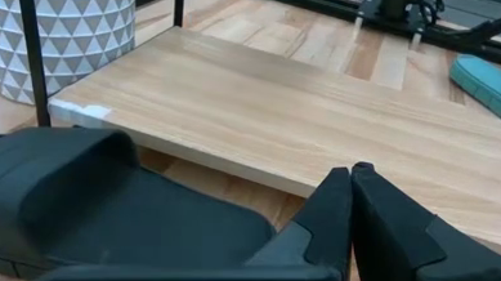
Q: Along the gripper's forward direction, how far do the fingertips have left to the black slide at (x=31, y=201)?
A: 88 mm
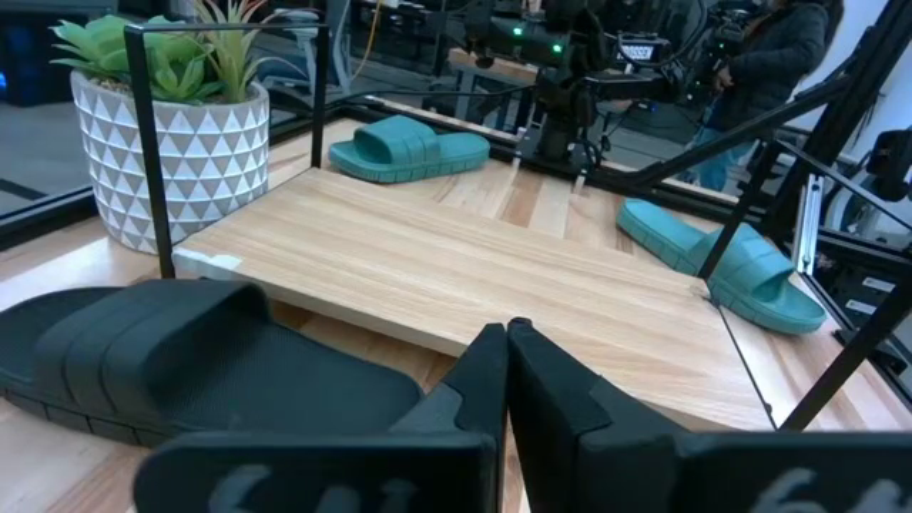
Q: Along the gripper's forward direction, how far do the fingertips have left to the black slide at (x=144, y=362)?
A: 84 mm
